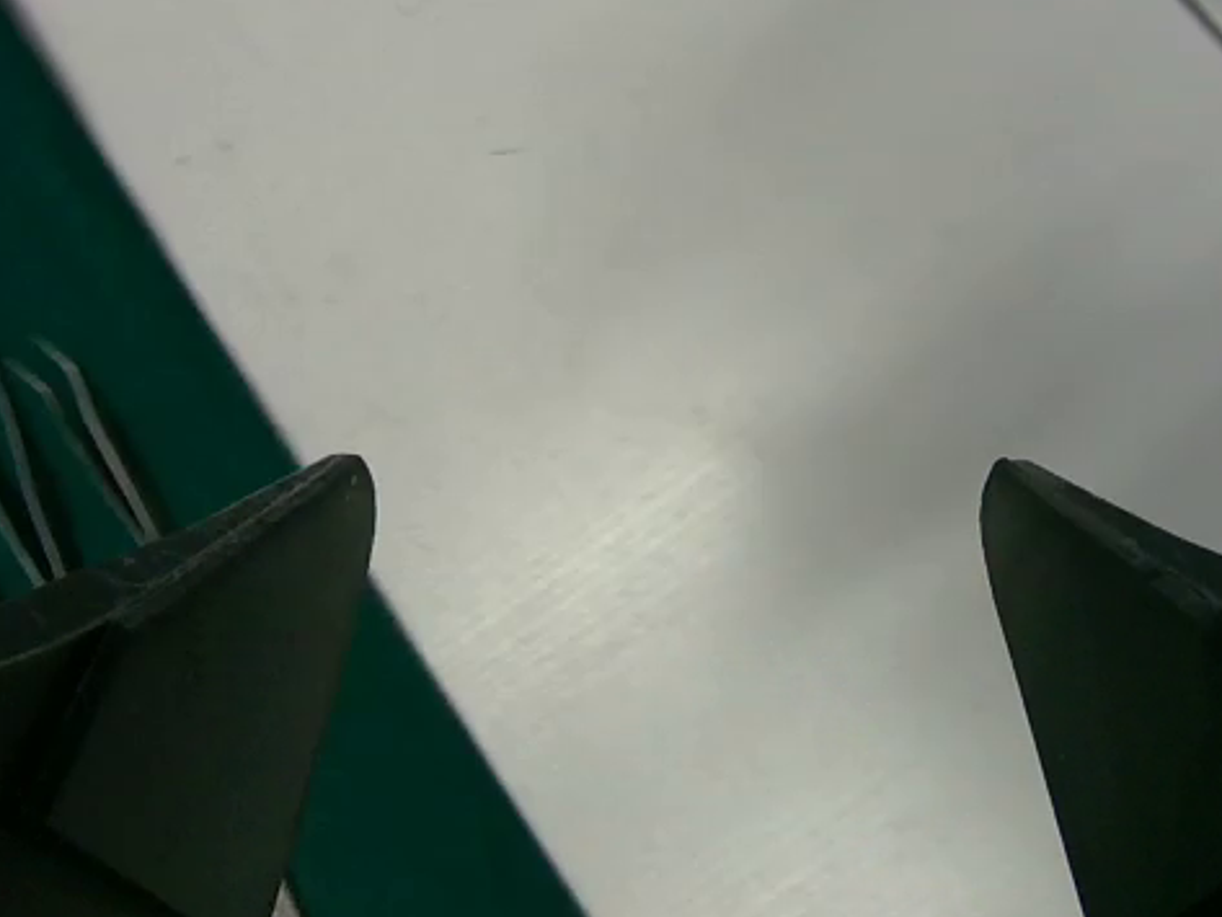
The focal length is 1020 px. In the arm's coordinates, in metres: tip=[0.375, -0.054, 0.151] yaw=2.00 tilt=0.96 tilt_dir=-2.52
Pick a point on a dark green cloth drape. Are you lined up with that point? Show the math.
Dark green cloth drape: at (11, 215)
Where the gripper would land if it went straight down: (801, 435)
Gap right in the image ~ -0.286 m
Gap up in the image ~ 0.077 m
Image right, in the arm's axes = (cos(yaw), sin(yaw)) = (cos(2.00), sin(2.00)) = (-0.416, 0.909)
Image up, in the arm's axes = (-sin(yaw), cos(yaw)) = (-0.909, -0.416)
Move = gap right * image right + gap up * image up = -0.286 * (-0.416, 0.909) + 0.077 * (-0.909, -0.416) = (0.049, -0.292) m
Target = tip + move = (0.375, -0.054) + (0.049, -0.292) = (0.424, -0.346) m
Distance to move = sqrt(0.049**2 + (-0.292)**2) = 0.296 m
Lined up (within 0.02 m)? 0.296 >= 0.02, so no
